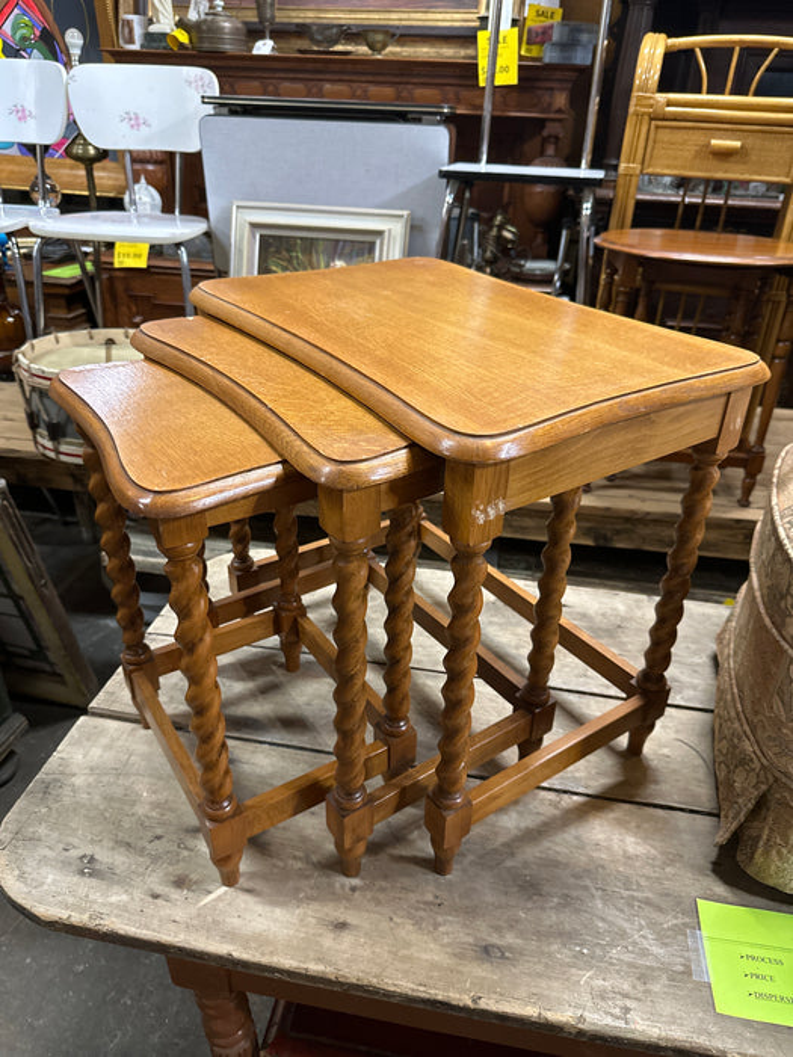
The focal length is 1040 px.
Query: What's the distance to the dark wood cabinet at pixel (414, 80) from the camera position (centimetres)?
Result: Around 319.8 cm.
